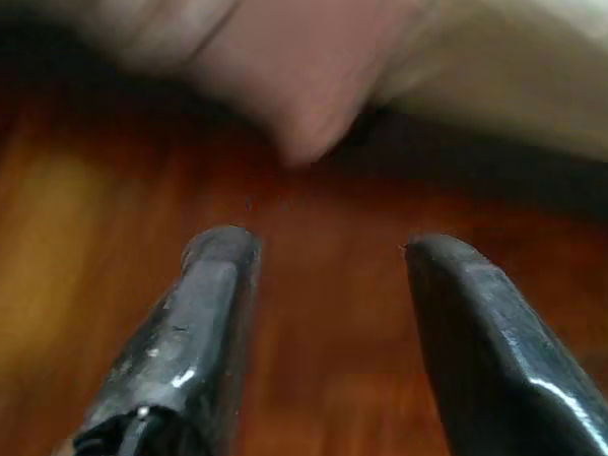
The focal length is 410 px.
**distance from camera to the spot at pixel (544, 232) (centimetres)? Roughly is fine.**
97cm

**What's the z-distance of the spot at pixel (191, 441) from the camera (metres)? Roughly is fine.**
0.06m

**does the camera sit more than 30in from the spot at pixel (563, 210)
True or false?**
true

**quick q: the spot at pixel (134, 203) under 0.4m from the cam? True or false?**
false

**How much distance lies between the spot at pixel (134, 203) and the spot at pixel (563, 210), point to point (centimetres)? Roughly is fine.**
101cm

